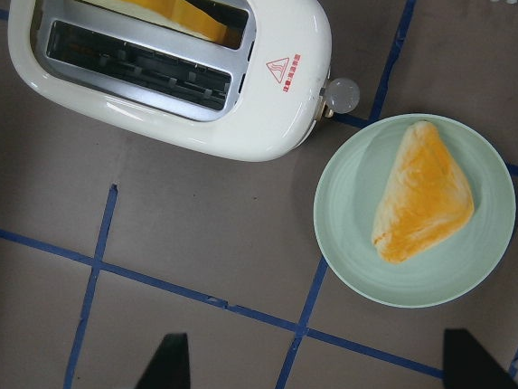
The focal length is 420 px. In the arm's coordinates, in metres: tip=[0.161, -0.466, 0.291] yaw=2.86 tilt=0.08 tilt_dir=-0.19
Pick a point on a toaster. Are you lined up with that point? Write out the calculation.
Toaster: at (242, 99)
Going straight down, the gripper lands at: (316, 219)
Offset right in the image ~ -0.047 m
Offset up in the image ~ 0.106 m
Image right, in the arm's axes = (cos(yaw), sin(yaw)) = (cos(2.86), sin(2.86)) = (-0.961, 0.278)
Image up, in the arm's axes = (-sin(yaw), cos(yaw)) = (-0.278, -0.961)
Move = offset right * image right + offset up * image up = -0.047 * (-0.961, 0.278) + 0.106 * (-0.278, -0.961) = (0.016, -0.115) m
Target = tip + move = (0.161, -0.466) + (0.016, -0.115) = (0.177, -0.581) m
Distance to move = sqrt(0.016**2 + (-0.115)**2) = 0.116 m
Lined up (within 0.02 m)? 0.116 >= 0.02, so no
